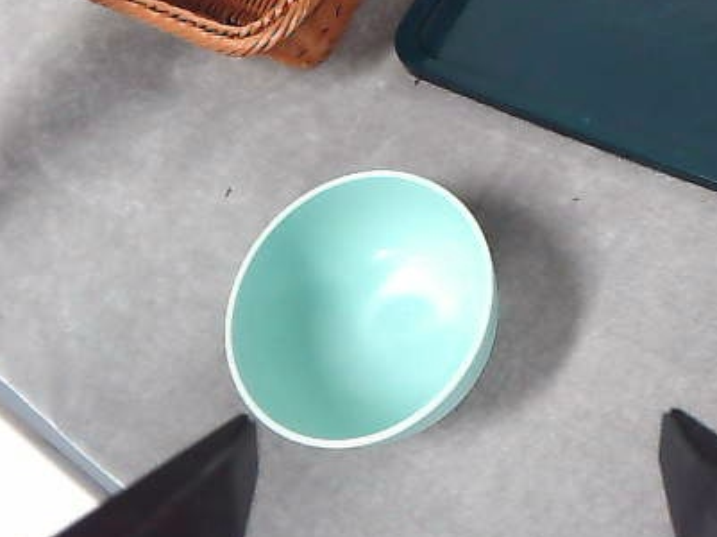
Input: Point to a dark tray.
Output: (x=712, y=17)
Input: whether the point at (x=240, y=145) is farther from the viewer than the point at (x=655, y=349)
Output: Yes
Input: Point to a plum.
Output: This photo doesn't show any plum.
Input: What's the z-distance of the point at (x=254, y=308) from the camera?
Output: 35.3cm
